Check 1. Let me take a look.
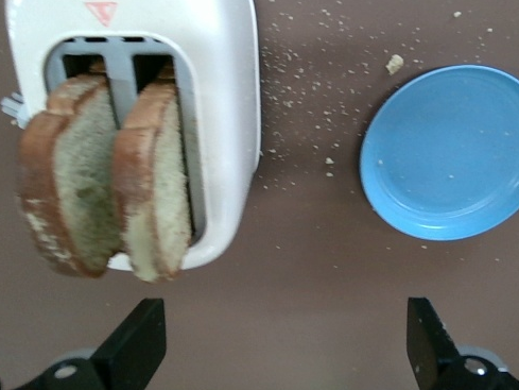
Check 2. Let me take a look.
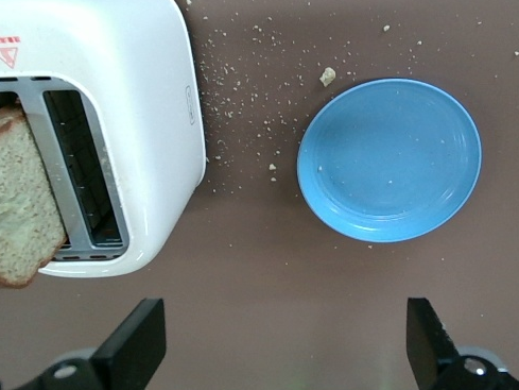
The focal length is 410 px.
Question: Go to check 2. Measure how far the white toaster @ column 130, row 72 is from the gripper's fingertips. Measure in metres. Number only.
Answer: 0.20

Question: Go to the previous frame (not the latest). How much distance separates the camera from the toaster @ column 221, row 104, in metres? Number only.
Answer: 0.26

